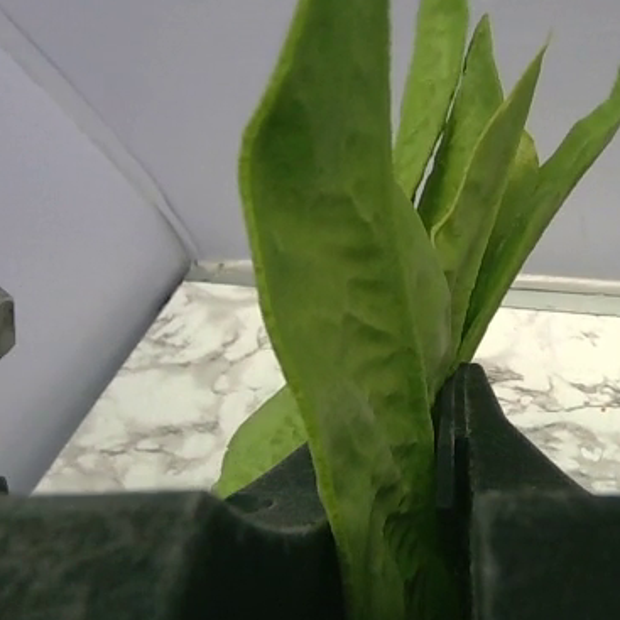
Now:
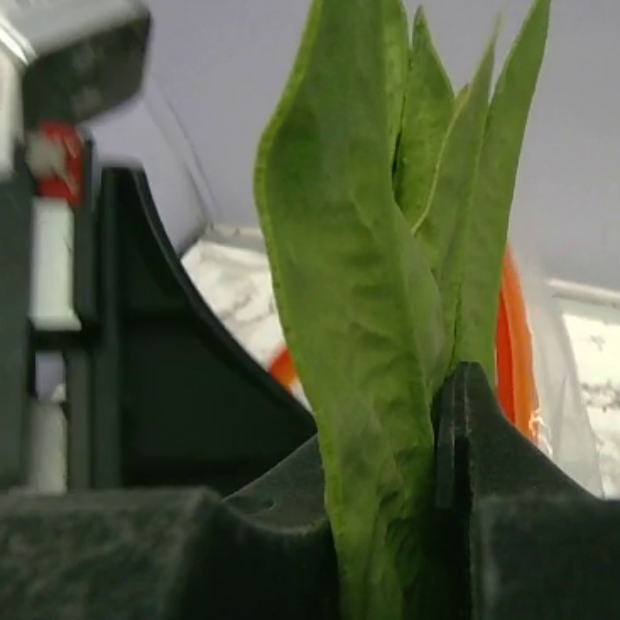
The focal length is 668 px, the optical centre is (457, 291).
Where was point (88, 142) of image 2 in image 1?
moved
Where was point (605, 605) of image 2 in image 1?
on the gripper
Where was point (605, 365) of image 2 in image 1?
[600, 361]
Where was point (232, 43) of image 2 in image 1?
[175, 81]
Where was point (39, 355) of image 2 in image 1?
out of view
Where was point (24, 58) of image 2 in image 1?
out of view
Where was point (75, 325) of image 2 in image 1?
out of view
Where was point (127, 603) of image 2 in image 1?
on the gripper
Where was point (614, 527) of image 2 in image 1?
on the gripper
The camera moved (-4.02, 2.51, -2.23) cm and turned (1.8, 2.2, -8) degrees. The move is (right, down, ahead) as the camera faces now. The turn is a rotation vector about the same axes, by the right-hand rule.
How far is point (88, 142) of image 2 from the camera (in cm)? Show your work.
Same point in image 1: it moved, so can't triangulate
Depth: about 15.7 cm
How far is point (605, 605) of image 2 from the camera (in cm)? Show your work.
Same point in image 1: it moves with the camera, so can't triangulate
Depth: about 3.1 cm
